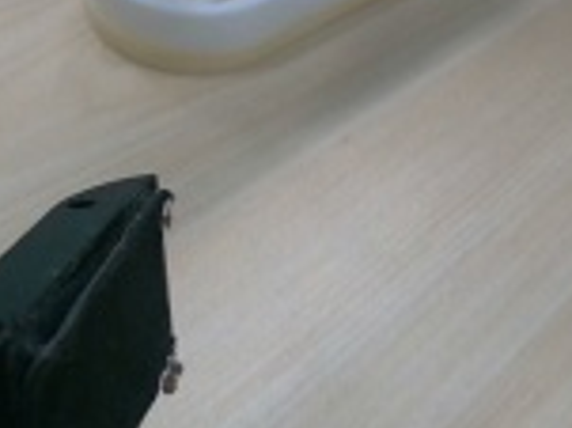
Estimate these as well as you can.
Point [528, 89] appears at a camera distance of 11 in.
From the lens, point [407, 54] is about 11 in away.
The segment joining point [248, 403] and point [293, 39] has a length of 5 in.
